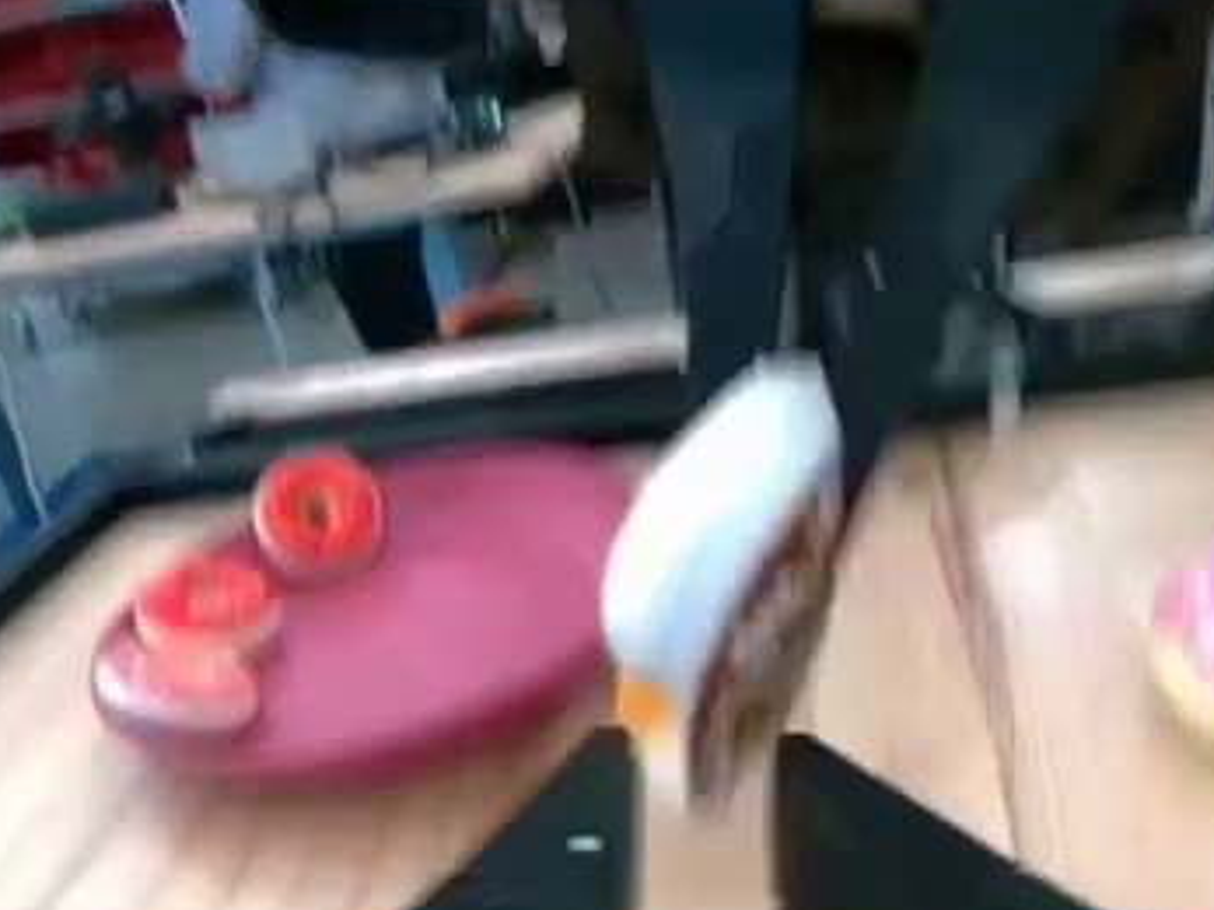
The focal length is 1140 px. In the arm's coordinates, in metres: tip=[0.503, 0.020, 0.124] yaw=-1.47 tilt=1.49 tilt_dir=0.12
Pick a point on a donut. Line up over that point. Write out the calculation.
Donut: pixel (725, 621)
Where the gripper would land: (709, 793)
Offset right in the picture ≈ 0.005 m
Offset up in the picture ≈ 0.007 m
Picture right, in the arm's axes = (cos(yaw), sin(yaw)) = (cos(-1.47), sin(-1.47)) = (0.101, -0.995)
Picture up, in the arm's axes = (-sin(yaw), cos(yaw)) = (0.995, 0.101)
Move = offset right × picture right + offset up × picture up = 0.005 × (0.101, -0.995) + 0.007 × (0.995, 0.101) = (0.007, -0.004) m
Target = tip + move = (0.503, 0.020) + (0.007, -0.004) = (0.510, 0.016) m
Length of the move = √(0.007² + (-0.004)²) = 0.008 m
Lined up before moving (within 0.02 m)? 0.008 < 0.02, so yes
